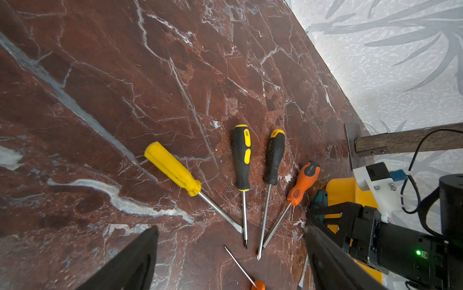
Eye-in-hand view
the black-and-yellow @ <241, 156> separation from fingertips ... 125 mm
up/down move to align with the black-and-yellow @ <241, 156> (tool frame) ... 22 mm down
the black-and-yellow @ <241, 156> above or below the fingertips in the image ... above
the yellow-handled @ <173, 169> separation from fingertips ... 90 mm
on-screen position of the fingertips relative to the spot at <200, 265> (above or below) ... above
